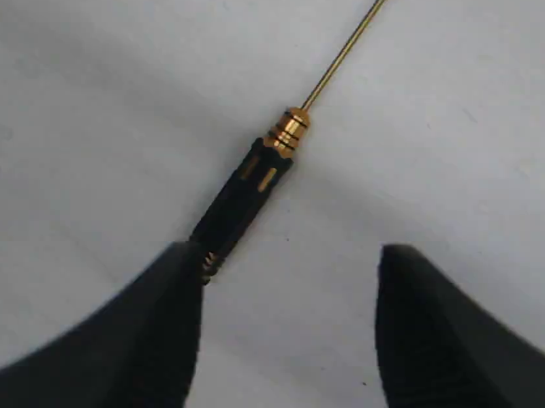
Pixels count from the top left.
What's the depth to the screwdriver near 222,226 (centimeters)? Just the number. 24.8
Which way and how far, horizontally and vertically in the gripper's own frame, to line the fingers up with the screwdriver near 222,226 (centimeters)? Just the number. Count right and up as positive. (-2.7, -4.9)
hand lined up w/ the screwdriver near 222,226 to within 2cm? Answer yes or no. No.
